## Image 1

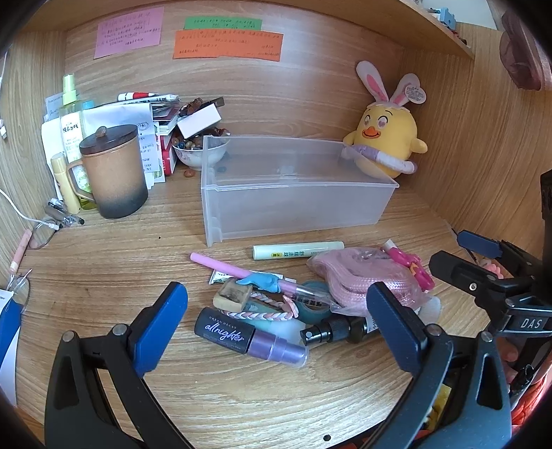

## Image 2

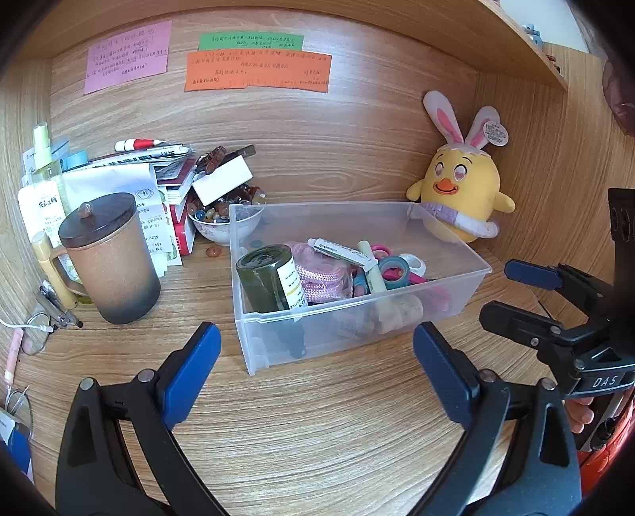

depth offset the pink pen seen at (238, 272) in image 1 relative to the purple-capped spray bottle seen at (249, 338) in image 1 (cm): 5
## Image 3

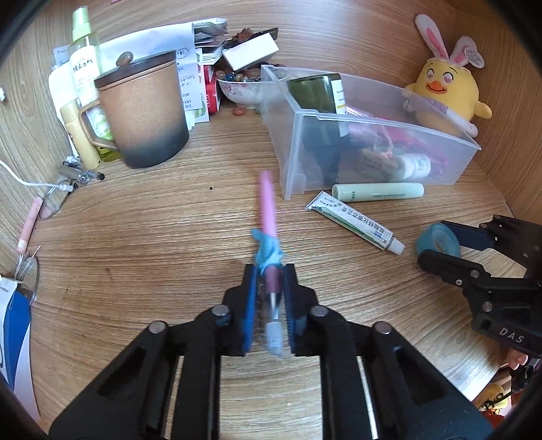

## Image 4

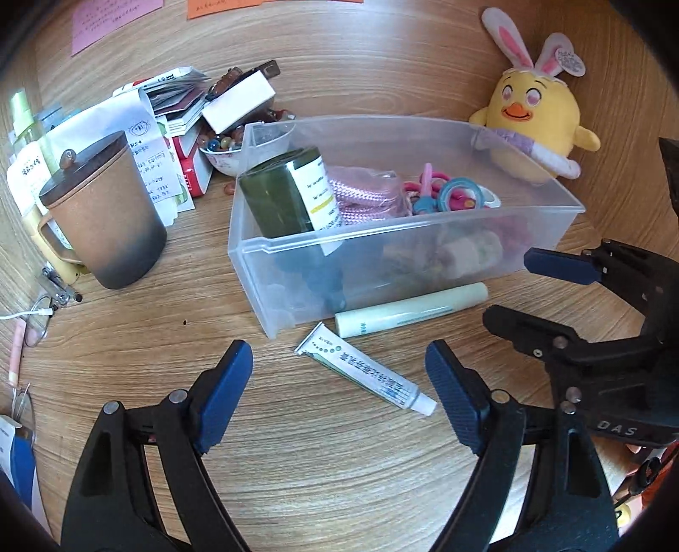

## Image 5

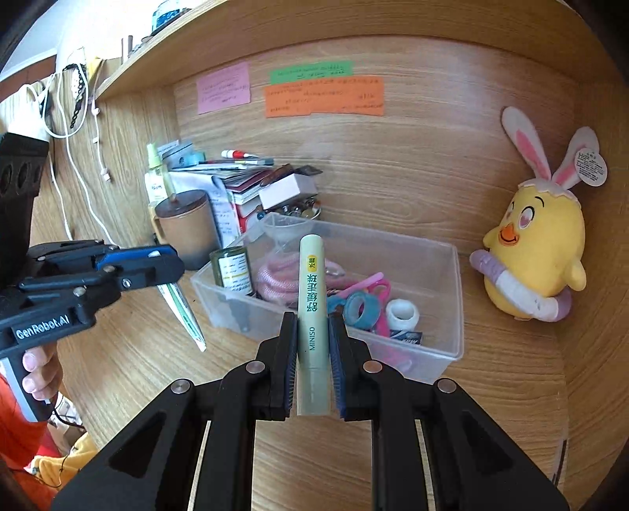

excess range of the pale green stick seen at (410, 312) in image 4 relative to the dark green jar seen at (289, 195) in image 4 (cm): 5
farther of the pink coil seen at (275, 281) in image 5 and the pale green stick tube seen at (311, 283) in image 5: pink coil
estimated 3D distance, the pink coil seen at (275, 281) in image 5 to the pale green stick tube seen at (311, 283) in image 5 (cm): 12
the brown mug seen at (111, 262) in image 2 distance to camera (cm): 15
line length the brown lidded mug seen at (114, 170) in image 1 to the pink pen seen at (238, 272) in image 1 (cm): 20
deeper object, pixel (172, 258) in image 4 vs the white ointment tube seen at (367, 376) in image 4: pixel (172, 258) in image 4
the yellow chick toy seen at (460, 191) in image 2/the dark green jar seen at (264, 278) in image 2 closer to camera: dark green jar
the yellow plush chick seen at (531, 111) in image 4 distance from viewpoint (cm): 21
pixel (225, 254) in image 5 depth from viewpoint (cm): 23
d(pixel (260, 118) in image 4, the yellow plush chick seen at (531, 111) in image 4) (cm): 33
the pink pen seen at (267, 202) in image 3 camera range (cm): 16
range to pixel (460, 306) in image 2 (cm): 25
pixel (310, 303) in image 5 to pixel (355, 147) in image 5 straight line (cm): 31
